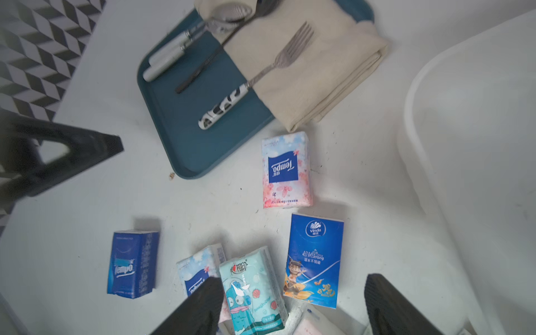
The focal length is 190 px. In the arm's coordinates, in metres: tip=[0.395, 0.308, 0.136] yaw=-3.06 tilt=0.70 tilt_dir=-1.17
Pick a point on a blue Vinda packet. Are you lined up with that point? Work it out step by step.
Blue Vinda packet: at (315, 261)
Spot straight below the gripper: (307, 248)
Offset right in the picture ≈ 0.007 m
Offset up in the picture ≈ -0.011 m
Picture right, in the arm's axes = (cos(yaw), sin(yaw)) = (cos(-3.06), sin(-3.06)) = (-0.997, -0.082)
Picture up, in the arm's axes = (-sin(yaw), cos(yaw)) = (0.082, -0.997)
Move = offset right × picture right + offset up × picture up = 0.007 × (-0.997, -0.082) + (-0.011) × (0.082, -0.997) = (-0.008, 0.010) m
Target = tip + move = (0.395, 0.308) + (-0.008, 0.010) = (0.387, 0.318) m
Length of the move = √((-0.008)² + 0.010²) = 0.013 m
Lined up (within 0.02 m)? 0.013 < 0.02, so yes
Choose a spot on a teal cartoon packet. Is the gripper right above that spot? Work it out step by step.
Teal cartoon packet: at (249, 290)
Spot straight below the gripper: (307, 248)
Offset right in the picture ≈ -0.058 m
Offset up in the picture ≈ -0.040 m
Picture right, in the arm's axes = (cos(yaw), sin(yaw)) = (cos(-3.06), sin(-3.06)) = (-0.997, -0.082)
Picture up, in the arm's axes = (-sin(yaw), cos(yaw)) = (0.082, -0.997)
Move = offset right × picture right + offset up × picture up = -0.058 × (-0.997, -0.082) + (-0.040) × (0.082, -0.997) = (0.055, 0.045) m
Target = tip + move = (0.395, 0.308) + (0.055, 0.045) = (0.450, 0.353) m
Length of the move = √(0.055² + 0.045²) = 0.071 m
Lined up (within 0.02 m)? 0.071 ≥ 0.02, so no
